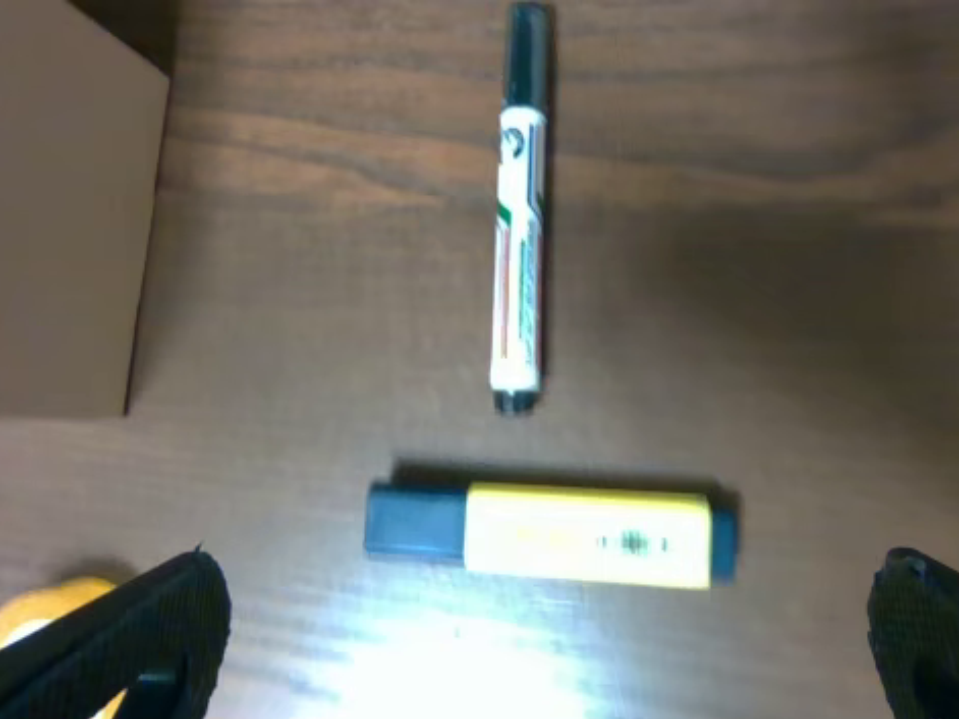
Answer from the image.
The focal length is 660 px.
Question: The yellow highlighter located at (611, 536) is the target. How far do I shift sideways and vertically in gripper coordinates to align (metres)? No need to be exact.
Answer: Shift 0.02m to the right and 0.06m down.

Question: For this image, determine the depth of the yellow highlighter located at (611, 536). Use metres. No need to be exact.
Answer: Around 0.20m.

